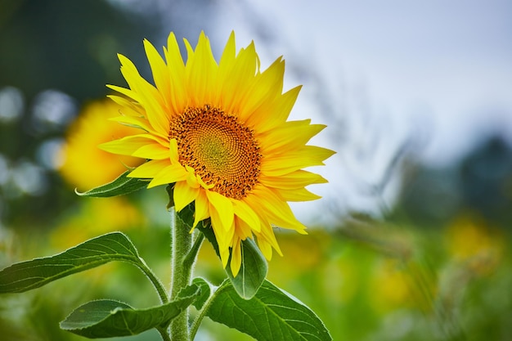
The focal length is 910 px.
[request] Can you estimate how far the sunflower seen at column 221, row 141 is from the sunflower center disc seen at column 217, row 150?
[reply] Roughly 0.3 in.
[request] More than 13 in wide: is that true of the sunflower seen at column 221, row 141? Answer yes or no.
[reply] No.
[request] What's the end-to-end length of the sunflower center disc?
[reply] Roughly 2.7 in.
